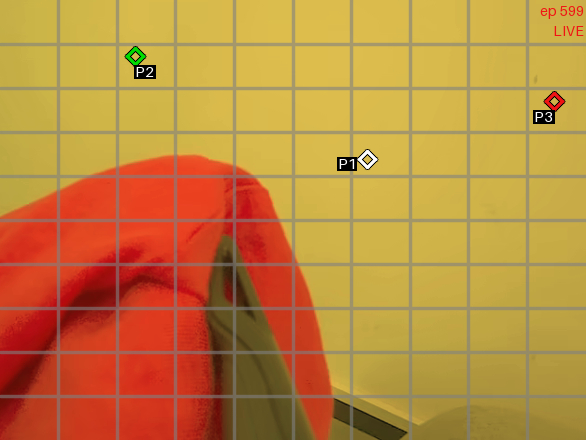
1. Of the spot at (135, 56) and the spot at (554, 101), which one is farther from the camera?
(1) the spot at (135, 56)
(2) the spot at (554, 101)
1
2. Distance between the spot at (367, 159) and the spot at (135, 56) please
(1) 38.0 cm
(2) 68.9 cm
1
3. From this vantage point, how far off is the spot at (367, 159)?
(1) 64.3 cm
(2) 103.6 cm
1
